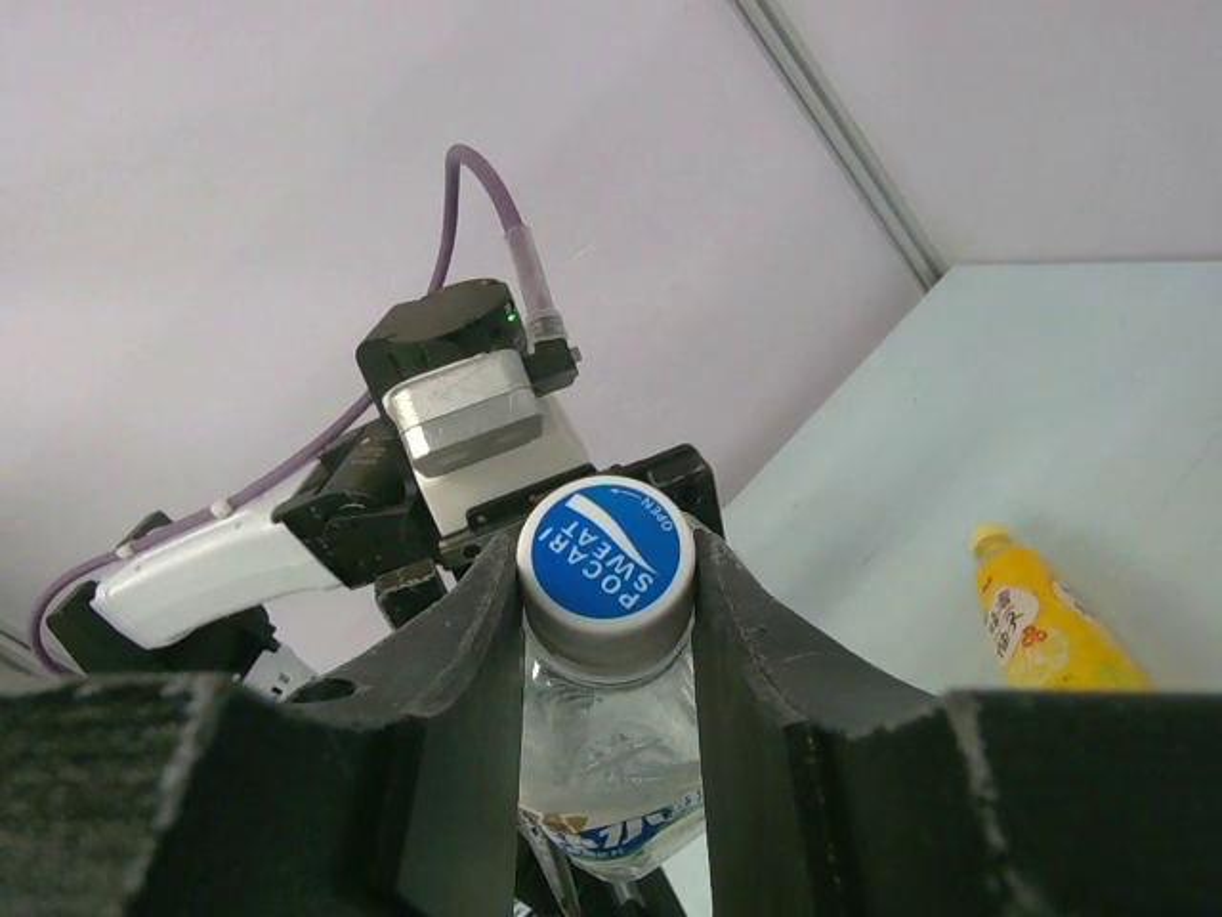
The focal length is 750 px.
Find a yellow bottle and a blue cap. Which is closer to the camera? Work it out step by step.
Yellow bottle: at (1051, 644), depth ≈ 43.6 cm
Blue cap: at (604, 545), depth ≈ 12.7 cm
Comparison: 12.7 < 43.6
Answer: blue cap
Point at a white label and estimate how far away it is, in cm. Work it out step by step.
Location: (1012, 612)
Edge pixels: (995, 646), (1023, 590)
Apparent span = √((1023 − 995)² + (646 − 590)²) = 63 px
Real span ≈ 4.1 cm
Distance from the camera = focal length × real span ÷ apparent span = 750 × 4.1 ÷ 63 = 48.8 cm
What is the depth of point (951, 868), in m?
0.039
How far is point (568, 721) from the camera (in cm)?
15.7
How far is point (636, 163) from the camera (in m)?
0.836
